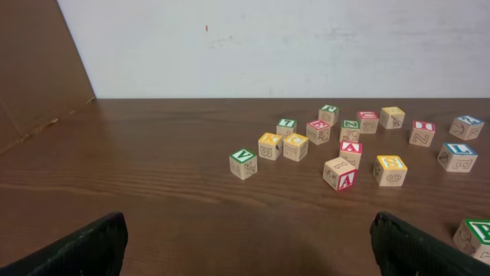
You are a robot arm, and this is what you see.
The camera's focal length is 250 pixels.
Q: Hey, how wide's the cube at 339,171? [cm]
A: About 4.5 cm
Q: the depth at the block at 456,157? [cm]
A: About 33.8 cm
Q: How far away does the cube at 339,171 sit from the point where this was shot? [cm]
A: About 32.2 cm
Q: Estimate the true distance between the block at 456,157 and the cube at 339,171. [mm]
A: About 169 mm
